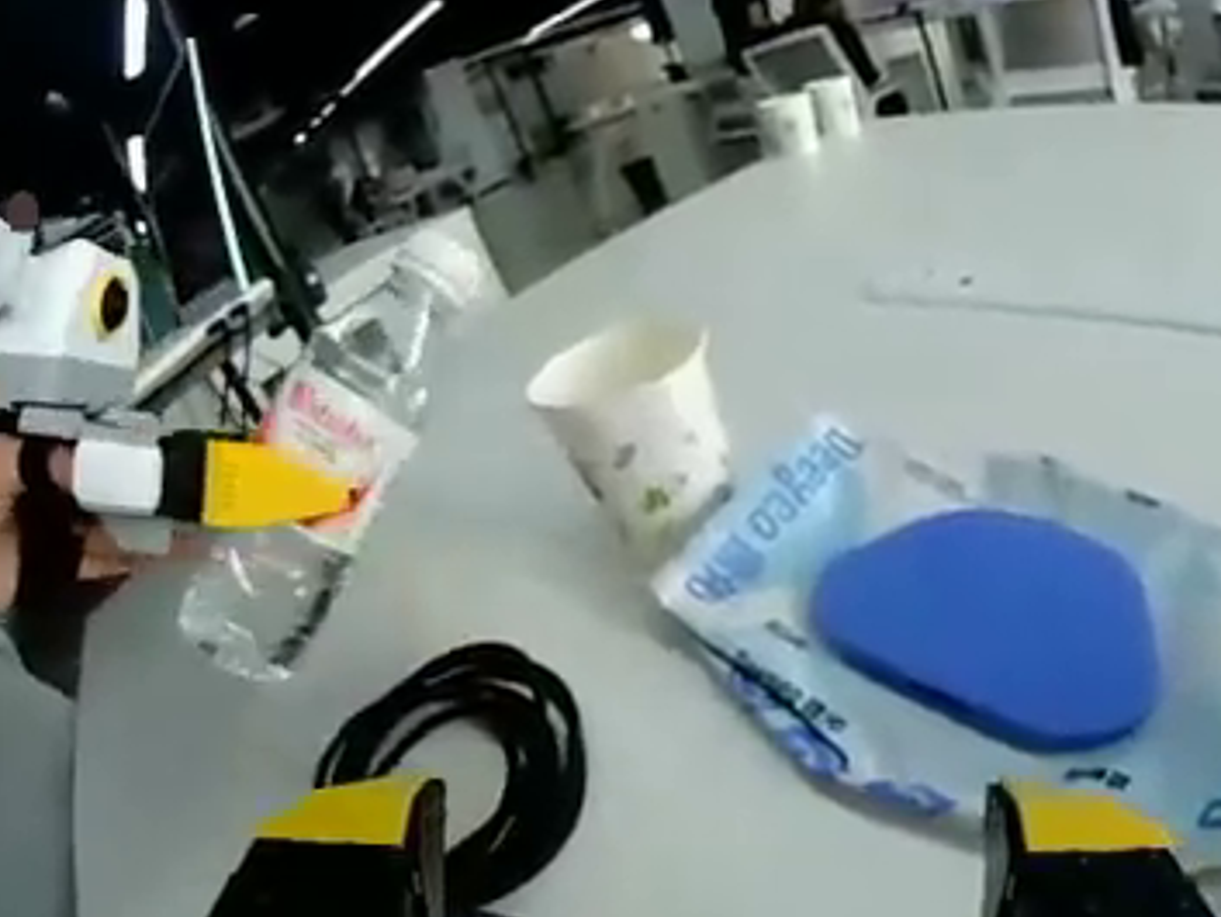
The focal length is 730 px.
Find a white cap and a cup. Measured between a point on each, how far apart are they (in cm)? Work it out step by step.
White cap: pixel (437, 250), depth: about 23.9 cm
Cup: pixel (627, 403), depth: about 23.7 cm
Difference across the image: about 8.9 cm
Depth difference = 23.9 - 23.7 = 0.2 cm
Straight-line distance = sqrt(difference across the image^2 + depth difference^2) = sqrt(8.9^2 + 0.2^2) = 8.9 cm
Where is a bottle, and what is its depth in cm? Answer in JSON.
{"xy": [351, 396], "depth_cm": 21.9}
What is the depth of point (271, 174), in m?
4.010
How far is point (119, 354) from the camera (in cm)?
22.0
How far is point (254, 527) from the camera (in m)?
0.193
